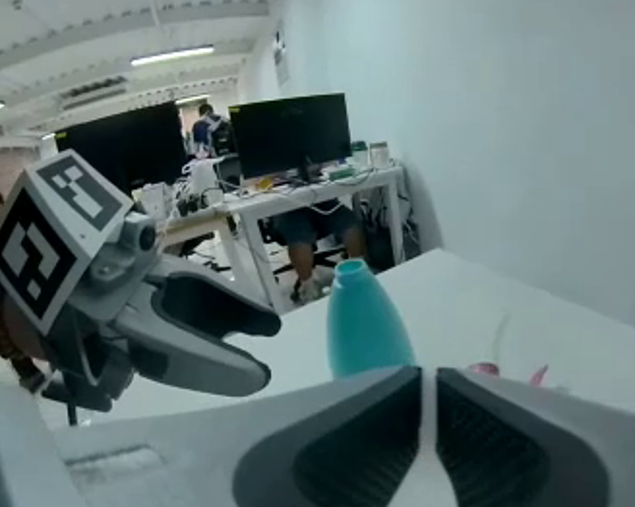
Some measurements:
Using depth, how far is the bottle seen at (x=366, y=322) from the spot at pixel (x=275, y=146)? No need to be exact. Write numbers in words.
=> one hundred forty-one centimetres
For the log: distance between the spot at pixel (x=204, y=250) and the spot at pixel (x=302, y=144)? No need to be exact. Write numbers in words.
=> one hundred ninety-six centimetres
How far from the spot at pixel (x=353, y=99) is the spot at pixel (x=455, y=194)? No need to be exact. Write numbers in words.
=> one hundred fifteen centimetres
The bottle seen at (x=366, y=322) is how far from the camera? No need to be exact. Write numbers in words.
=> twenty-three centimetres
